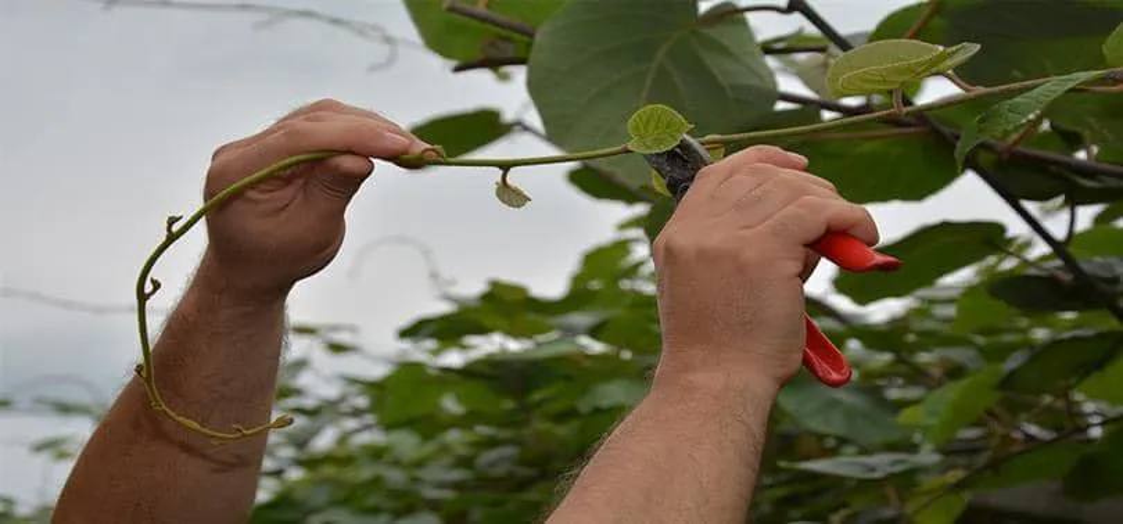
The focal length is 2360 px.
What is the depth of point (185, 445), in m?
1.790
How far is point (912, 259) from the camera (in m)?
1.796
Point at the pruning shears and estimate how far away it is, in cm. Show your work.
Position in the image: (826, 246)
Opposite edges: (677, 146), (851, 370)
Apparent size = sqrt((851 - 677)^2 + (370 - 146)^2) = 284 px
True size: about 15.6 cm
Depth = focal length * true size / apparent size = 2360 * 15.6 / 284 = 129.6 cm
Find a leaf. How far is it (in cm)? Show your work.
Position in the image: (881, 164)
Opposite edges: (781, 143), (958, 172)
Apparent size = sqrt((958 - 781)^2 + (172 - 143)^2) = 179 px
True size: about 13.2 cm
Depth = focal length * true size / apparent size = 2360 * 13.2 / 179 = 174.0 cm
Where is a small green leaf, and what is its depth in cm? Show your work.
Position in the image: (925, 258)
Opposite edges: (839, 291), (1003, 226)
Apparent size = sqrt((1003 - 839)^2 + (291 - 226)^2) = 176 px
True size: about 13.5 cm
Depth = focal length * true size / apparent size = 2360 * 13.5 / 176 = 181.0 cm
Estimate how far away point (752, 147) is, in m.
1.343
